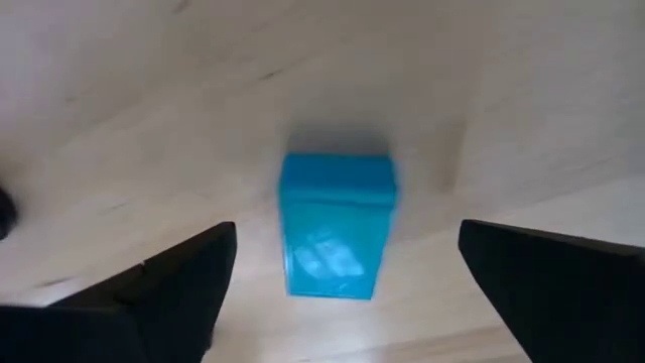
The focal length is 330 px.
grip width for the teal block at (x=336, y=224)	0.03 m
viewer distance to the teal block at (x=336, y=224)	0.09 m
